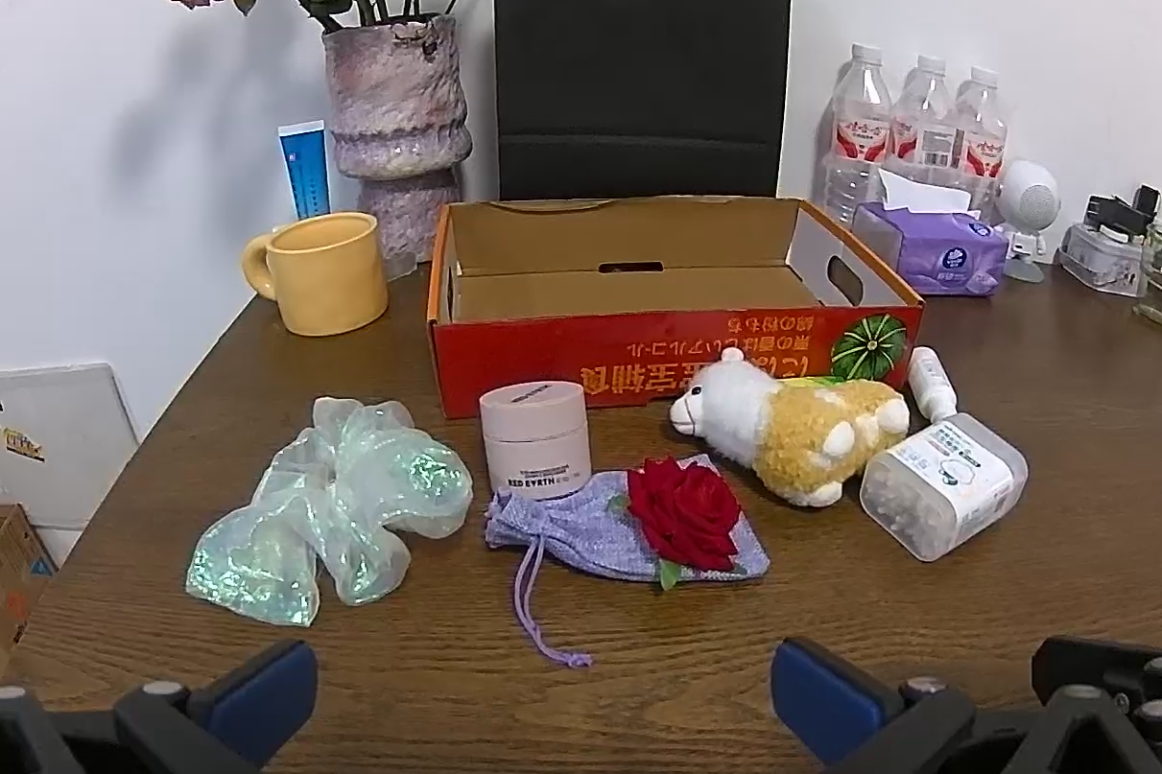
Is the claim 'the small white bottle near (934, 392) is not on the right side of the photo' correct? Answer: no
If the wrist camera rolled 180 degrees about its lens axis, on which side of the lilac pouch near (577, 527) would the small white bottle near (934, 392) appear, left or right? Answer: left
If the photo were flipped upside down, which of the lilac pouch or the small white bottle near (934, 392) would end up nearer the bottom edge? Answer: the small white bottle
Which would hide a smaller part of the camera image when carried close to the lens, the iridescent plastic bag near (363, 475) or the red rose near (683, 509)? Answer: the red rose
